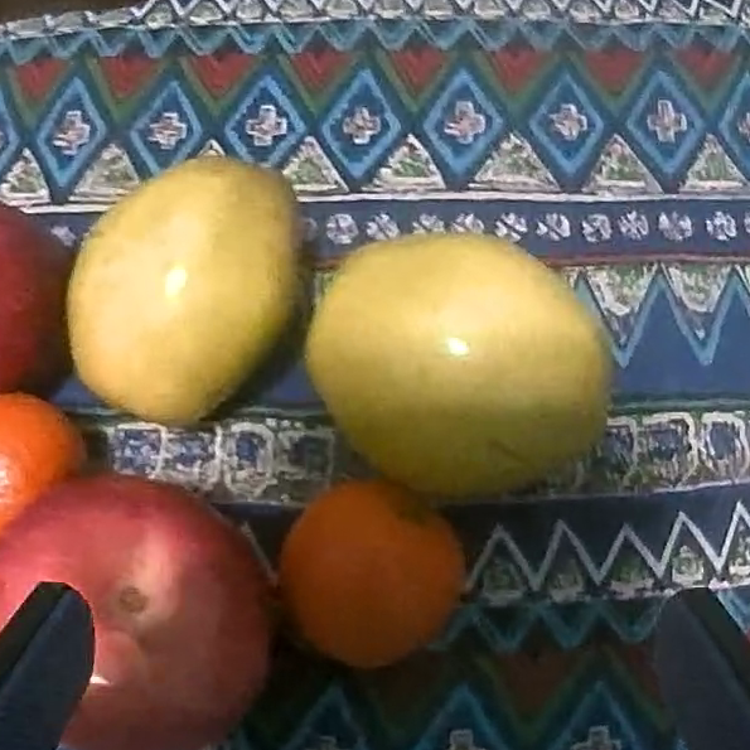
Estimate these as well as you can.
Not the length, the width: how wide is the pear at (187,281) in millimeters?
61 mm.

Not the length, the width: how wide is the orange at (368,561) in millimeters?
43 mm.

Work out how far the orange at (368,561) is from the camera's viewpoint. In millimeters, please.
177 mm.

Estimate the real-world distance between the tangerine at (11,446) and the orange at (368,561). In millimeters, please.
100 mm.

